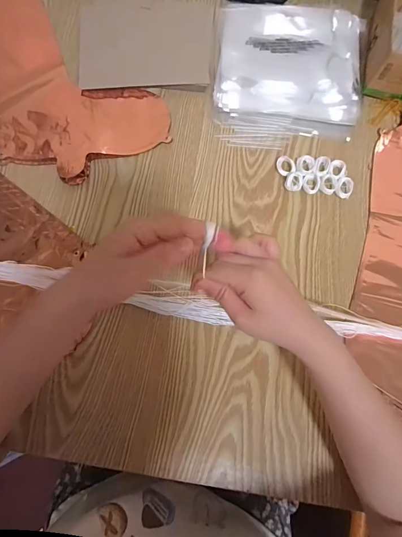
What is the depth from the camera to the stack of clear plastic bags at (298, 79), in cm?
50.9
